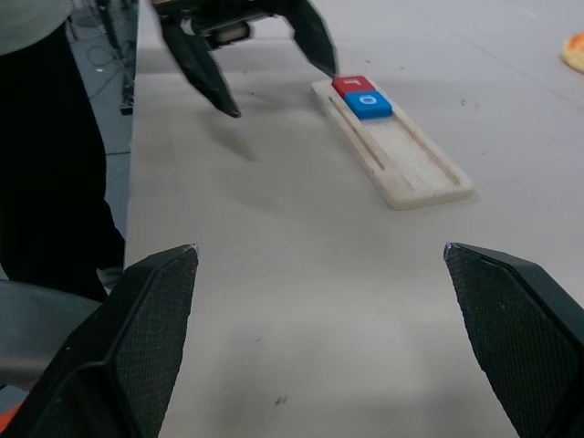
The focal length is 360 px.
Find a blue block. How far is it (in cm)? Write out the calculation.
Position in the image: (368, 105)
Opposite edges: (349, 107), (388, 103)
Span in pixels = √((388 - 349)² + (107 - 103)²) = 39 px
Actual span ≈ 3.1 cm
Depth = focal length · actual span / span in pixels = 360 · 3.1 / 39 = 28.6 cm
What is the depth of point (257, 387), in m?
0.137
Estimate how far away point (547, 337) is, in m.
0.063
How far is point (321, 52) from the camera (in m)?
0.231
